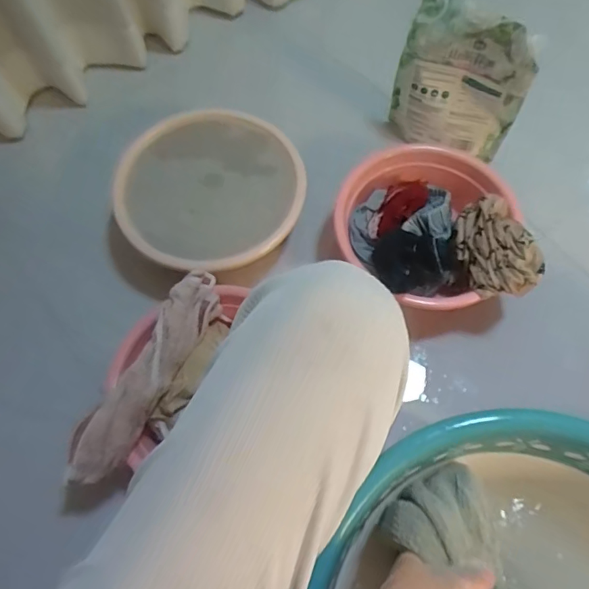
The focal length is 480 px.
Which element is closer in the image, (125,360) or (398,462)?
(398,462)

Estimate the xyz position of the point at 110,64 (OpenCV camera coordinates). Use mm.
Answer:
(-425, -531, 1119)

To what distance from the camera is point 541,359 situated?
860 mm

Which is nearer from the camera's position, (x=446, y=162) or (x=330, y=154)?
(x=446, y=162)

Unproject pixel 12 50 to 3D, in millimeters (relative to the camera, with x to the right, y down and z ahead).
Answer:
(-554, -479, 953)

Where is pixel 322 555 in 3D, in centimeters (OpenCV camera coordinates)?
(2.1, 19.3, 35.9)

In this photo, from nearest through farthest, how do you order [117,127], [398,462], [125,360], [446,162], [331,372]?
1. [331,372]
2. [398,462]
3. [125,360]
4. [446,162]
5. [117,127]

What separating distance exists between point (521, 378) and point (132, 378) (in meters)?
0.66

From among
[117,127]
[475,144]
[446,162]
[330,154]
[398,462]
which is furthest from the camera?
[330,154]

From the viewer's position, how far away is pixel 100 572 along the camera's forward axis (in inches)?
13.02

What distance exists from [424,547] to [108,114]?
1.13 meters

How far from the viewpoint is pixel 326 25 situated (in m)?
1.30

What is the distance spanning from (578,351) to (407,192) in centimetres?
40.8

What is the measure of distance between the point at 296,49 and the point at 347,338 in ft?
4.02

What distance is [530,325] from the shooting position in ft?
2.81

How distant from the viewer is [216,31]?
3.875 ft

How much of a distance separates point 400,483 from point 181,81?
1.11 metres

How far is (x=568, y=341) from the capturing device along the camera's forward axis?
2.785ft

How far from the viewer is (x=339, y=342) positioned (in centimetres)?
30.2

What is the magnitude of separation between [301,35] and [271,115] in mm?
220

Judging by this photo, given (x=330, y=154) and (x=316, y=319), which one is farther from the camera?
(x=330, y=154)

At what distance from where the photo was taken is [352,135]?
151.7cm

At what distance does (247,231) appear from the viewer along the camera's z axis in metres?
0.85
